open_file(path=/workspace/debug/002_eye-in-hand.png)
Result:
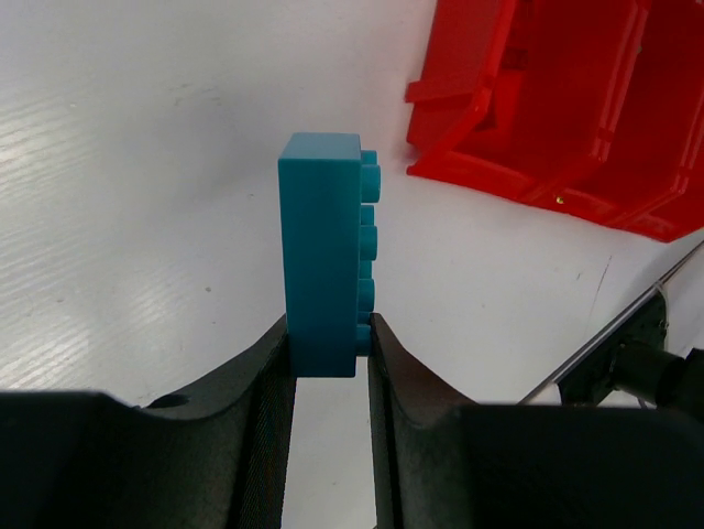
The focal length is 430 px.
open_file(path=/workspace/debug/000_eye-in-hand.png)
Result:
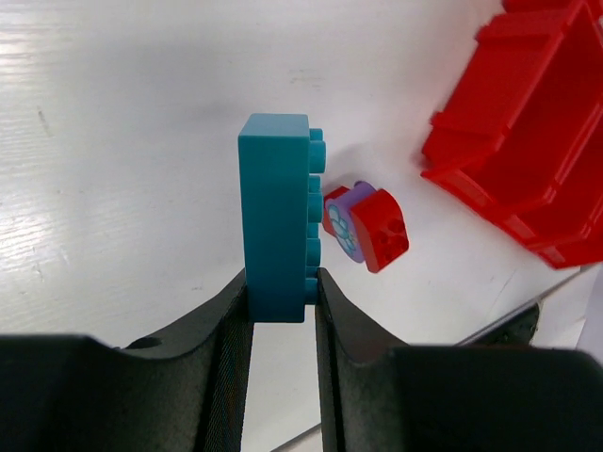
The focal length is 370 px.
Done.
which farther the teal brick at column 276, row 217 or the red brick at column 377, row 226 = red brick
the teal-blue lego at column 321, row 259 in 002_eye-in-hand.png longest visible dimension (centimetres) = 7
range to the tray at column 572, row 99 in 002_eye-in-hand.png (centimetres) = 31
